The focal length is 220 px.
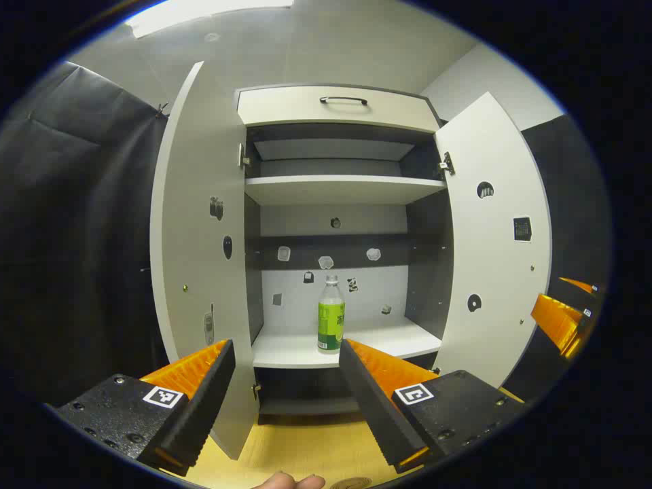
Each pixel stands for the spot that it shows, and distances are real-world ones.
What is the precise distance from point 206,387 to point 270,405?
1.741 feet

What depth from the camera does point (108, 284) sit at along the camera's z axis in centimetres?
37.0

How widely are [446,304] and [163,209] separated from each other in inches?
22.33

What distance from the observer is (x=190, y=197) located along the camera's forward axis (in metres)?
0.19

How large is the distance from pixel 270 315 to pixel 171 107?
3.757ft

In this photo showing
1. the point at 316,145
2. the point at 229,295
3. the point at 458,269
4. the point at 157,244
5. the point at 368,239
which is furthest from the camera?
the point at 368,239

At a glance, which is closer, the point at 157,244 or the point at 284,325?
the point at 157,244

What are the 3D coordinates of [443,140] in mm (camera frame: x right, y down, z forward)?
(297, -277, 411)

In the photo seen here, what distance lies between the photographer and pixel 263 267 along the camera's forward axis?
2.078ft

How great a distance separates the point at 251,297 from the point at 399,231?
0.51 metres

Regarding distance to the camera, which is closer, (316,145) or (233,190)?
(233,190)

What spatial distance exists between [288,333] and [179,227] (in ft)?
1.68

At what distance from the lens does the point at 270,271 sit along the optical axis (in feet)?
2.09

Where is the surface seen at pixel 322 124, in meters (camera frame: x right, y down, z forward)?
(0.005, -0.308, 0.426)

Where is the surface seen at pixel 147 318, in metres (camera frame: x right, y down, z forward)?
(-0.623, 0.309, 0.535)

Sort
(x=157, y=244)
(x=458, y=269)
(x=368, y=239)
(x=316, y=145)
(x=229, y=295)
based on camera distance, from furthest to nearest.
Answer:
(x=368, y=239) > (x=316, y=145) > (x=458, y=269) > (x=229, y=295) > (x=157, y=244)

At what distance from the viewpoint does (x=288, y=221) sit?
0.65 metres

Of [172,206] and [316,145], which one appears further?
[316,145]

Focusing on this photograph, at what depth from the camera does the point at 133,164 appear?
468 millimetres

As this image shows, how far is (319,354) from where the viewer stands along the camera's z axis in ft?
1.47

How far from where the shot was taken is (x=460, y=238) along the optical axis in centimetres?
40.7

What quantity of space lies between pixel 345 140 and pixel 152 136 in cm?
74.4

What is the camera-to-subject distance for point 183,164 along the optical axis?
0.17m
